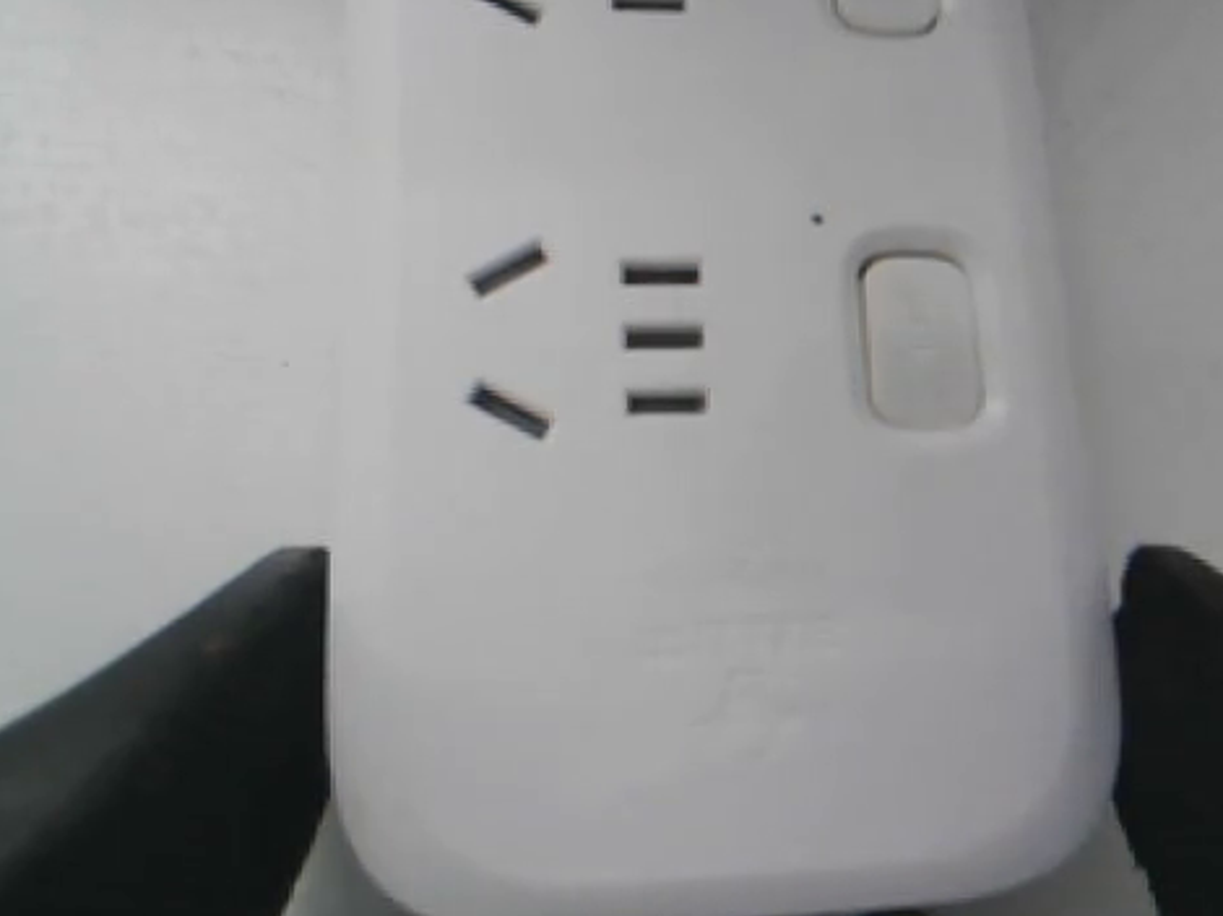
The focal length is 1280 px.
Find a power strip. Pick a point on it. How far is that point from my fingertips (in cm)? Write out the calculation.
Where the fingertips would meet: pixel (738, 692), depth ≈ 12.0 cm
Power strip: pixel (722, 589), depth ≈ 11.4 cm
Forward = object depth − fingertip depth = 11.4 − 12.0 = -0.6 cm
Right of the fingertips ≈ -0.2 cm
Down from the fingertips ≈ -1.1 cm
Distance = √(forward² + right² + down²) = √((-0.6)² + (-0.2)² + (-1.1)²) = 1.3 cm
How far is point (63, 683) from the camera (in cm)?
13.0
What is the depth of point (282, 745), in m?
0.107
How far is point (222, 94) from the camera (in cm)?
15.0
